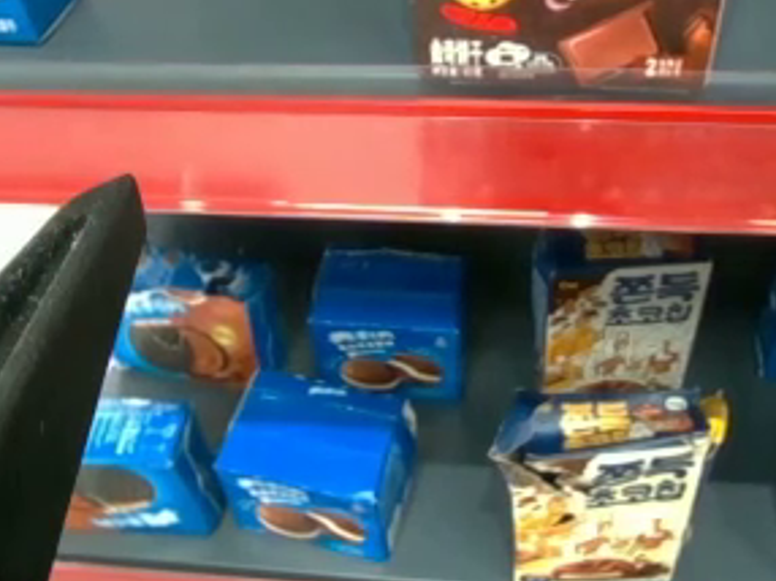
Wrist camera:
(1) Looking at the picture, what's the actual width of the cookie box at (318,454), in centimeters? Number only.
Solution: 12
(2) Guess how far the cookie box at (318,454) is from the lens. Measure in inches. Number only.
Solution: 21
